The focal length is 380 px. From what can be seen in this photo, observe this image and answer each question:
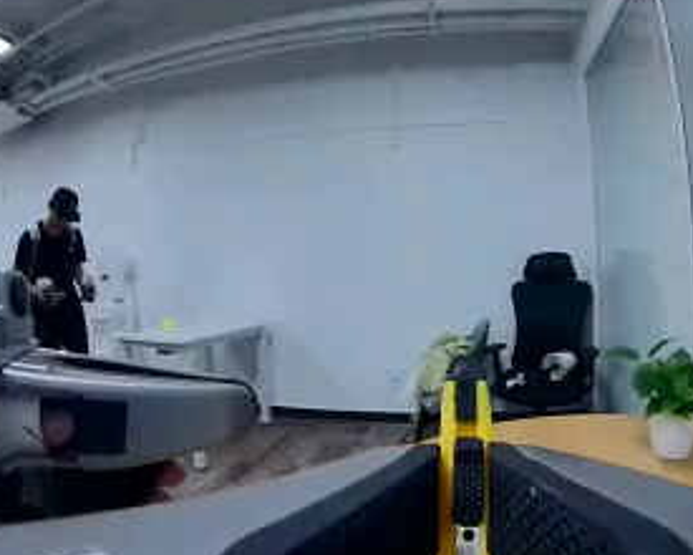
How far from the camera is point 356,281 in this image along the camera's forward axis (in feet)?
8.837

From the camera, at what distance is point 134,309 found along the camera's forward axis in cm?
336.9

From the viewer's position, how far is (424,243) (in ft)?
8.259

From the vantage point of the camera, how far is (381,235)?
262.2 centimetres

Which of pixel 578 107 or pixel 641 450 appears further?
pixel 578 107

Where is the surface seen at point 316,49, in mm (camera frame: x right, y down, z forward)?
(-318, -1761, 2763)

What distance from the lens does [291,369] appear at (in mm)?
2888

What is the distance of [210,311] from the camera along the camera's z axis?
3098mm

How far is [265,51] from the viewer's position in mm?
2482

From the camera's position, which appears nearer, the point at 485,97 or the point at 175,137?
the point at 485,97

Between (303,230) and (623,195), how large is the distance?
2.113 meters

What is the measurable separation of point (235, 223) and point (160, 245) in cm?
78.3

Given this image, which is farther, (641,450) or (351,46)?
(351,46)

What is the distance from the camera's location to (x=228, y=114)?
301.5 centimetres

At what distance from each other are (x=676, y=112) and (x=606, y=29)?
896mm

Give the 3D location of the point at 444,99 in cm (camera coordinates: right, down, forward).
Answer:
(64.1, -125.8, 244.8)

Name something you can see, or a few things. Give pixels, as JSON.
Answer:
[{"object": "person", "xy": [54, 268]}]

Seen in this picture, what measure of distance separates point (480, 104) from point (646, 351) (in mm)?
1937
